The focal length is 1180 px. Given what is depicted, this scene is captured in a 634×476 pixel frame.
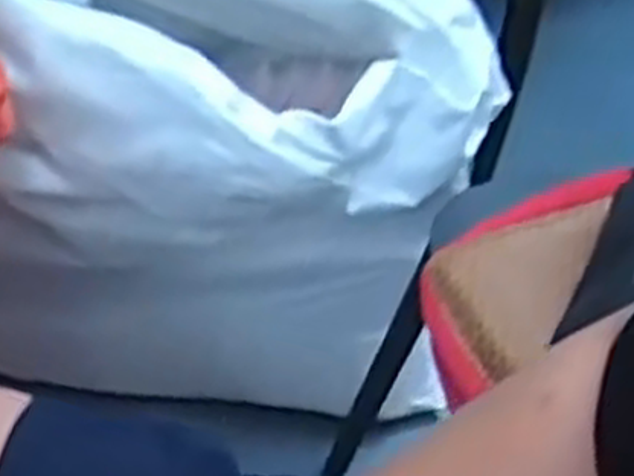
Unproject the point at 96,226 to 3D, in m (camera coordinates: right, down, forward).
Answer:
(-0.197, -0.011, 1.039)

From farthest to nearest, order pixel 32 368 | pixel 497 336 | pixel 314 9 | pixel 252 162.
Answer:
pixel 32 368 > pixel 314 9 > pixel 252 162 > pixel 497 336

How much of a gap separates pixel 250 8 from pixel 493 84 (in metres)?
0.229

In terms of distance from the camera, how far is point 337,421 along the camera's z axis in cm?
123.2

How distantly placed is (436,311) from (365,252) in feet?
0.970

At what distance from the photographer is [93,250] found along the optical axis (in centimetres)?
106.3

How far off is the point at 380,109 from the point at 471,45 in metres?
0.098

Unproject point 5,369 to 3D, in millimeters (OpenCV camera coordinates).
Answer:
(-322, 137, 1188)

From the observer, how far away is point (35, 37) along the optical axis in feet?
3.161

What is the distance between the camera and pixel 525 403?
1.621 ft

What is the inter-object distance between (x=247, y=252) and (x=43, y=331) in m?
0.227

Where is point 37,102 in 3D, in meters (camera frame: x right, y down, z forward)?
(-0.233, -0.113, 0.966)

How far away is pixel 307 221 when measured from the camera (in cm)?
106.6

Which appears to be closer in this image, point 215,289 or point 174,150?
point 174,150

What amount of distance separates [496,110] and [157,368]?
1.421 ft

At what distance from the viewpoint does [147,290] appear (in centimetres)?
110.9

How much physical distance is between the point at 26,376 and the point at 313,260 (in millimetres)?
333

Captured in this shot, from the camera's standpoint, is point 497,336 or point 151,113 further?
point 151,113

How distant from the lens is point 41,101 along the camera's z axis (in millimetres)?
963

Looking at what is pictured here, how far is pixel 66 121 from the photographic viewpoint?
96.7 cm

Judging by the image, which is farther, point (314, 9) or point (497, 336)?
point (314, 9)

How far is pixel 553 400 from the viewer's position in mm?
480

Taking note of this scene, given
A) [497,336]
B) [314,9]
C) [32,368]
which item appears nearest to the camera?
[497,336]
